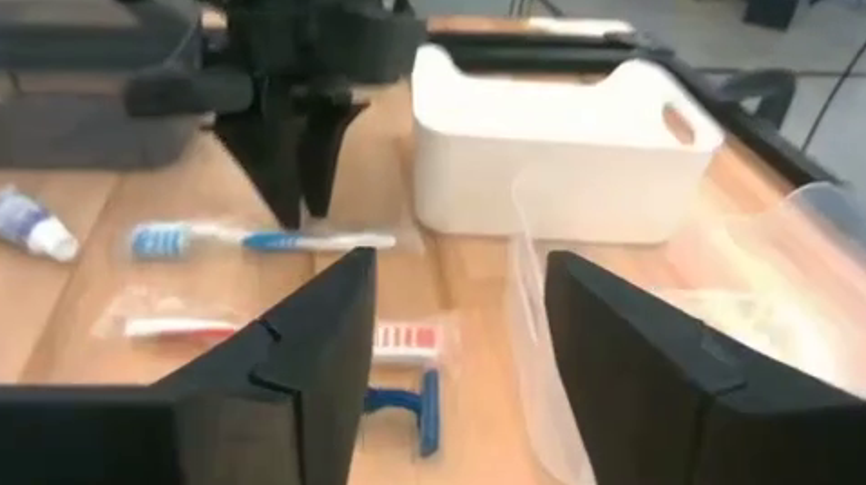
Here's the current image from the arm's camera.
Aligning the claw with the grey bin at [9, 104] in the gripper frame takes 0.29m to the left and 0.04m down.
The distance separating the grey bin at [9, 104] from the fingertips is 0.41m.
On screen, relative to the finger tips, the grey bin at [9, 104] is higher.
